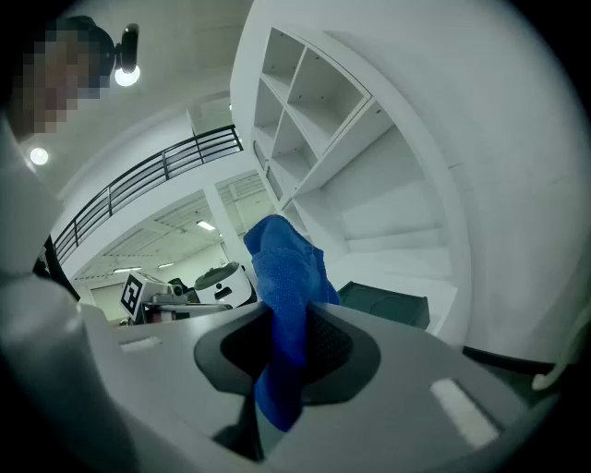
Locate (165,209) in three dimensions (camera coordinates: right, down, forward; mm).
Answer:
(-2165, -400, 1835)

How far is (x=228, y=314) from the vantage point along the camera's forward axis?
7.1 centimetres

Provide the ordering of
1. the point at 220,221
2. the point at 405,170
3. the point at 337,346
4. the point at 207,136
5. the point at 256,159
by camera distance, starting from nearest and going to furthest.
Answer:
the point at 337,346 → the point at 405,170 → the point at 256,159 → the point at 220,221 → the point at 207,136

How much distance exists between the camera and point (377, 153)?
51.7cm

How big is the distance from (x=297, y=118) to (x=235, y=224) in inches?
143.02

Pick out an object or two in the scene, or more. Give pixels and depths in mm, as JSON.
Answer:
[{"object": "cloth", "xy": [282, 295], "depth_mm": 82}, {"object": "box", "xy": [387, 305], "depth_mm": 264}]

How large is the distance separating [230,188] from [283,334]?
316.8 centimetres

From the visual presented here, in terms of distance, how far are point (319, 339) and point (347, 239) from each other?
3.085 ft

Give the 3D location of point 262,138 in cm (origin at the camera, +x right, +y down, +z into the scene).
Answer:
(-22.9, -68.4, 87.9)

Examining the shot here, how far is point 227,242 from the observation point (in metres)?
2.01

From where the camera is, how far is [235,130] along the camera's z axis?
8.000 feet

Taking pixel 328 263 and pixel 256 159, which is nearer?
pixel 328 263

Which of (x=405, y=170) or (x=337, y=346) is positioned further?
(x=405, y=170)

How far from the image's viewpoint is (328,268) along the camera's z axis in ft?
2.83

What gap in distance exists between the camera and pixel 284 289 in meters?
0.08

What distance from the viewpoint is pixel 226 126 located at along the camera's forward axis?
236.4 centimetres

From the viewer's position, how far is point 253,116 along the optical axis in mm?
786

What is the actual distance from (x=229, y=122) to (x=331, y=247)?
3.34 m
